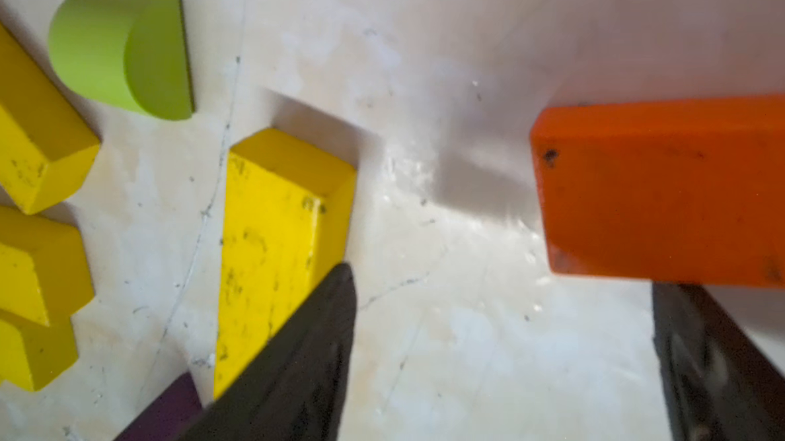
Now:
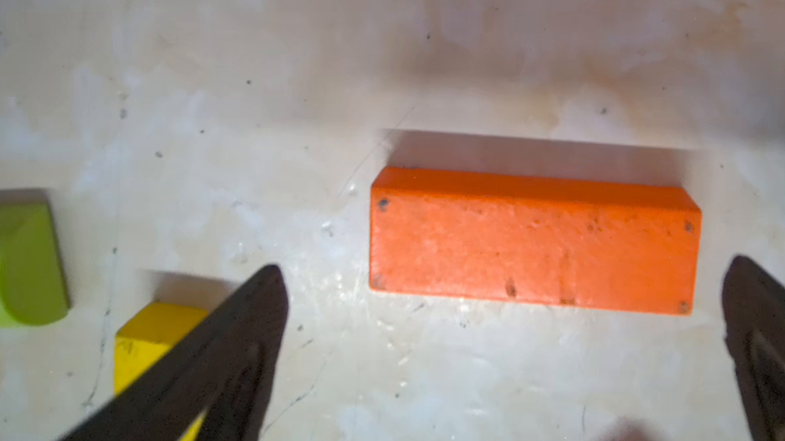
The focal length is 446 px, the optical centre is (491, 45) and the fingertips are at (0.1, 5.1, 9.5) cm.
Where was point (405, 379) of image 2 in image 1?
[540, 303]
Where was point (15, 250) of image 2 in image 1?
[140, 35]
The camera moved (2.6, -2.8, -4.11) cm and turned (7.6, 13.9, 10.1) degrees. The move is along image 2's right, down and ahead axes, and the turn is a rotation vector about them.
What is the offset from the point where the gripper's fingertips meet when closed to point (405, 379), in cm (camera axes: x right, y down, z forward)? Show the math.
Match in image 1: (540, 303)
Lens distortion: small
Corrected for the turn = (540, 303) rotated by (-7.6, -13.9, -10.1) degrees = (485, 381)
Parallax in x = 485 - 405 = 80 px
Pixels from centre = 485 - 491 = -6 px
Depth = (focal length * move right - pixels from centre * move ahead) / parallax = (446 * 2.6 - (-6) * (-4.11)) / 80 = (1159.6 - 24.66) / 80 = 1134.94 / 80 = 14.2 cm
Right of the camera ≈ -2.8 cm
Down from the camera ≈ 10.0 cm
Offset = (right, down, depth) - fingertips = (-2.8, 10.0, 14.2) - (0.1, 5.1, 9.5) = (-2.9, 4.9, 4.7) cm
Between the fingers? no
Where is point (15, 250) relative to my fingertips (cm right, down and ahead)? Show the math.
Match in image 1: (140, 35)
Lens distortion: small
Corrected for the turn = (140, 35) rotated by (-7.6, -13.9, -10.1) degrees = (-80, 192)
Parallax in x = -80 - 15 = -95 px
Pixels from centre = -80 - 491 = -571 px
Depth = (focal length * move right - pixels from centre * move ahead) / parallax = (446 * 2.6 - (-571) * (-4.11)) / (-95) = (1159.6 - 2346.81) / (-95) = -1187.21 / (-95) = 12.5 cm
Right of the camera ≈ -13.4 cm
Down from the camera ≈ 5.4 cm
Offset = (right, down, depth) - fingertips = (-13.4, 5.4, 12.5) - (0.1, 5.1, 9.5) = (-13.5, 0.3, 3.0) cm
Between the fingers? no
